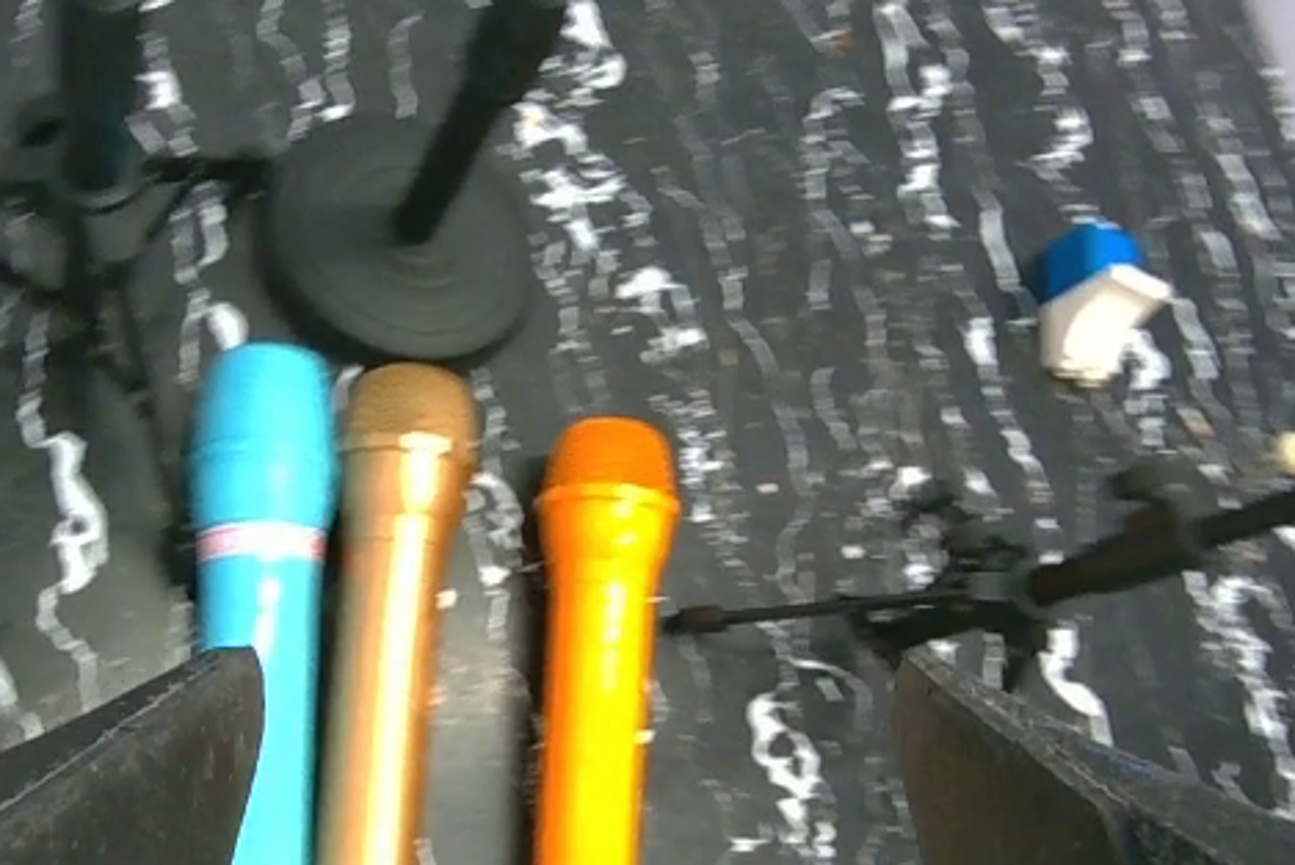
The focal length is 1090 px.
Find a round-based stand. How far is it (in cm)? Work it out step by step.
Position in the image: (368, 297)
Edge pixels: (260, 241), (528, 241)
Span in pixels = 528 - 260 = 268 px
Physical span ≈ 10.4 cm
Depth = focal length × physical span / span in pixels = 1090 × 10.4 / 268 = 42.3 cm
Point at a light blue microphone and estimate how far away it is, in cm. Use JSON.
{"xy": [263, 429], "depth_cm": 33.8}
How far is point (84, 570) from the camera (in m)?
0.343
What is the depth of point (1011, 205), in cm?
59.6
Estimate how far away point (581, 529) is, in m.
0.381
